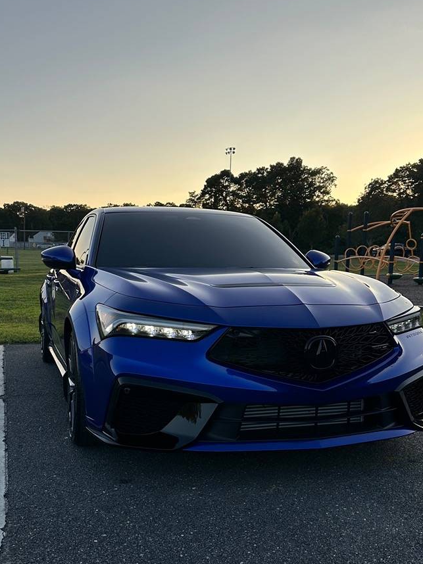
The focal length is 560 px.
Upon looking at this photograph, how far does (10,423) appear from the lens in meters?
4.02

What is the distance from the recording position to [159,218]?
468 centimetres

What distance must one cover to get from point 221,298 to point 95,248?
1.53 m

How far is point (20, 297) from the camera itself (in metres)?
13.1

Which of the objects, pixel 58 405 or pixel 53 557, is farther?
pixel 58 405

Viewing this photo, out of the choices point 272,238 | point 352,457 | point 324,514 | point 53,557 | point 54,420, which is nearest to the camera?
point 53,557

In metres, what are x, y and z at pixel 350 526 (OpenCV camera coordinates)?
(0.65, 1.14, 2.54)

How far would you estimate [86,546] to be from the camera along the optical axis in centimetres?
233

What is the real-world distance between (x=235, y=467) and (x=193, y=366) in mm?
827

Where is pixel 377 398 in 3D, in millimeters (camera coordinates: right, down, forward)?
(908, 640, 3049)

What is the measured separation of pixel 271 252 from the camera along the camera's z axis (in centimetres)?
452

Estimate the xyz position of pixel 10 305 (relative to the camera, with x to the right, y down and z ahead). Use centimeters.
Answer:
(-413, 50, 1142)

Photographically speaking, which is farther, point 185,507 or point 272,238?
point 272,238

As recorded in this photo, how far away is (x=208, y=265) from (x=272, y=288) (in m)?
0.90

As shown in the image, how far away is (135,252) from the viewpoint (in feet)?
13.7

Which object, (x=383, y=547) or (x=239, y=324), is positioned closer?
(x=383, y=547)

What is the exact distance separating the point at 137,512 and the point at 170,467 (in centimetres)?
57

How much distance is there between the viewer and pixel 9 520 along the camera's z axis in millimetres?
2553

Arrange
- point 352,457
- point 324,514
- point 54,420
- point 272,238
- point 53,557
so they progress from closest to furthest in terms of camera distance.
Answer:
point 53,557 < point 324,514 < point 352,457 < point 54,420 < point 272,238

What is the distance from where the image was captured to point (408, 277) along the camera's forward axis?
22.4m

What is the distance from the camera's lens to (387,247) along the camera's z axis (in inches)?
952

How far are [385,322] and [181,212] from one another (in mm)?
2225

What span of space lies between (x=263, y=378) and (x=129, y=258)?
1674 mm
